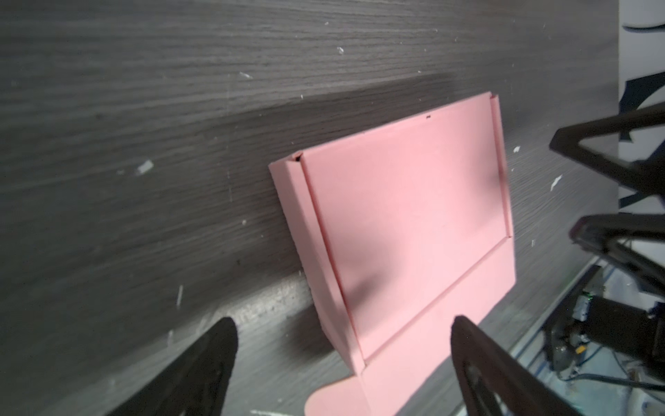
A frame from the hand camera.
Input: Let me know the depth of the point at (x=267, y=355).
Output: 13.3 centimeters
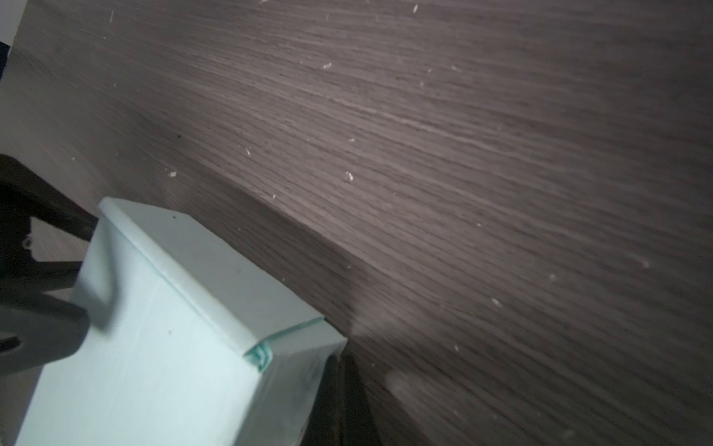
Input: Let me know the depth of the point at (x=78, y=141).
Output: 21.5 centimeters
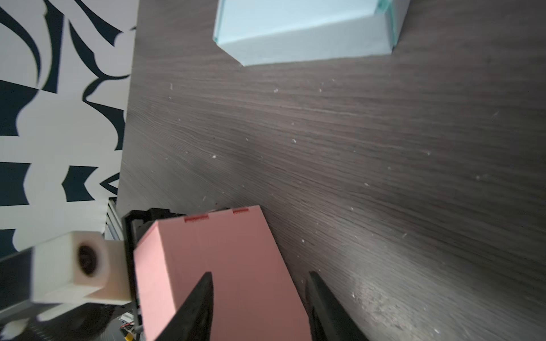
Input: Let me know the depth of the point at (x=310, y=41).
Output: 14.0 centimeters
